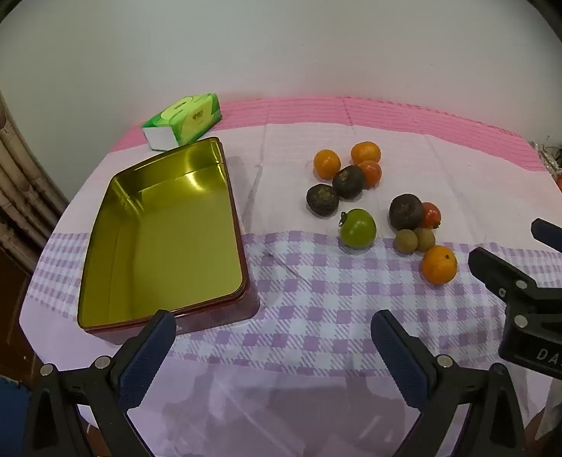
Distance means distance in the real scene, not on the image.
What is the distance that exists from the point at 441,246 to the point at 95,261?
1.211 ft

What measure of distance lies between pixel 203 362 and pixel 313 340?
9.5 centimetres

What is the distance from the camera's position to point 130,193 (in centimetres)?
30.8

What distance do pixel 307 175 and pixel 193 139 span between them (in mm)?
232

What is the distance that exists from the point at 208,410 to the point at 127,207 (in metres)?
0.295

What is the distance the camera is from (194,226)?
0.259m

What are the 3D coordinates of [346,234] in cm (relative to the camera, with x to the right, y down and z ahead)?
(6.0, 0.5, 21.0)

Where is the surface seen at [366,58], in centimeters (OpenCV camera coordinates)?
(18.5, -36.8, 38.2)

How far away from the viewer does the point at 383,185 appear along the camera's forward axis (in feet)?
0.907

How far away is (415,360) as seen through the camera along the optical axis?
0.061 meters

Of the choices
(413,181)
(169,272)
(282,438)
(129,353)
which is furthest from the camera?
(413,181)

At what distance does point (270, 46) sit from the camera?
38.7 centimetres

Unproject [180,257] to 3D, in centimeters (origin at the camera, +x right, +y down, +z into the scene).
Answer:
(-10.8, 3.0, 23.4)

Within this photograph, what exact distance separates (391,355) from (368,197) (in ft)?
0.710

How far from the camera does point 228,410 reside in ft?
0.456

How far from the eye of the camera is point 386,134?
0.357 metres

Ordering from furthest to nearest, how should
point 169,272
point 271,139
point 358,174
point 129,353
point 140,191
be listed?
point 271,139, point 140,191, point 358,174, point 169,272, point 129,353

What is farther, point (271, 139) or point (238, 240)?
point (271, 139)

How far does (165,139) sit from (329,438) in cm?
46.4

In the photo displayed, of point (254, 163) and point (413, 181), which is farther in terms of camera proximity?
point (254, 163)

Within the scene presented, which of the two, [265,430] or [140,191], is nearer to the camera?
[265,430]

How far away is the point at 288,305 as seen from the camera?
0.193m

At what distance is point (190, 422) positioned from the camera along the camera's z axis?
131 millimetres
